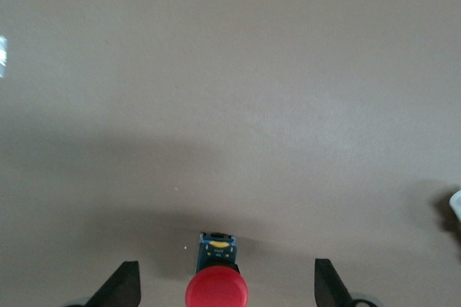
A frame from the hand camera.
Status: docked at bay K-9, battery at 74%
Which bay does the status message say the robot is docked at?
K-9
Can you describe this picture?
A mostly bare greyish surface is seen from above, with a round red object joined to a small dark blue part between two black gripper fingers at the bottom, and bits of pale objects at the left and right edges.
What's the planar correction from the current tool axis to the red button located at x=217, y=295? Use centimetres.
left by 0.8 centimeters, down by 2.3 centimeters
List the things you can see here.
round red object with a dark blue part, two black gripper fingers, pale objects at the edges, greyish surface
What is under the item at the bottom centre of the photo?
a plain greyish surface
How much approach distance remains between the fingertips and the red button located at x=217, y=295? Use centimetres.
1.0 centimeters
